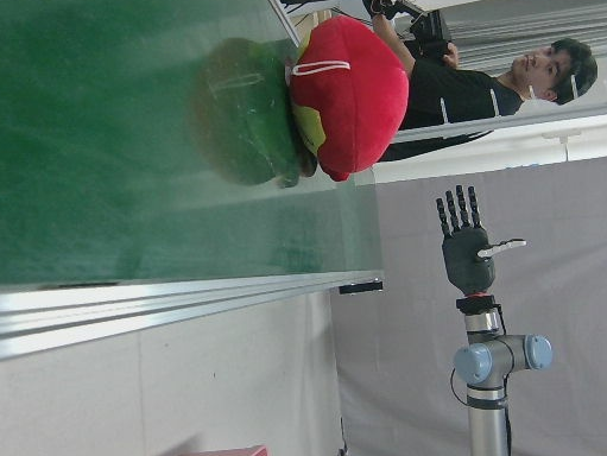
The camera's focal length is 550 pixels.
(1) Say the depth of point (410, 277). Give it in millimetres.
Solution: About 1671 millimetres
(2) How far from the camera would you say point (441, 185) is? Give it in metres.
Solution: About 1.652 metres
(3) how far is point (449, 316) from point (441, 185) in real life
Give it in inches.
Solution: About 15.3 inches
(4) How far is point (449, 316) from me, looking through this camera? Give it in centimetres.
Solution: About 164.6 centimetres
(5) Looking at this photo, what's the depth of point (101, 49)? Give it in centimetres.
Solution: About 20.1 centimetres
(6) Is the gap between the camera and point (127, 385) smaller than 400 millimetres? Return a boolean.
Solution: False
